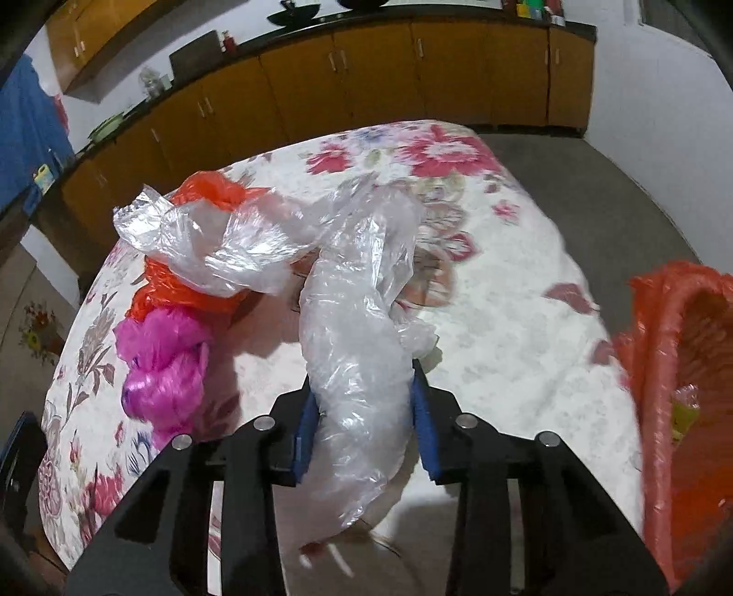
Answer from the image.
the spot at pixel x=376, y=118 range from camera: 1261 mm
the spot at pixel x=562, y=374 range from camera: 107 mm
the spot at pixel x=394, y=168 range from camera: 242 mm
the spot at pixel x=522, y=151 range from camera: 1173 mm
the spot at pixel x=524, y=207 range from camera: 182 mm
